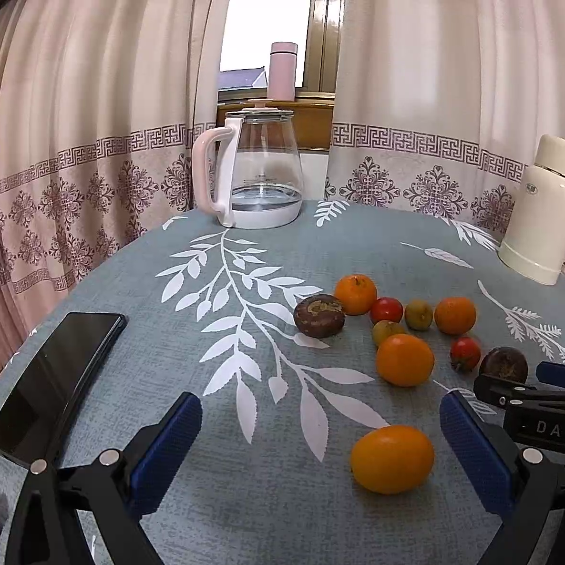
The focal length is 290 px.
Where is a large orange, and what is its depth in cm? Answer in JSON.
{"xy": [357, 291], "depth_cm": 25.7}
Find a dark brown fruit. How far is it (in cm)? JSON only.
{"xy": [320, 317], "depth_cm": 23.3}
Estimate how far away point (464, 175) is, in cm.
53.0
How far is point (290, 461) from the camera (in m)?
0.149
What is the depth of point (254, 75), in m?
0.583
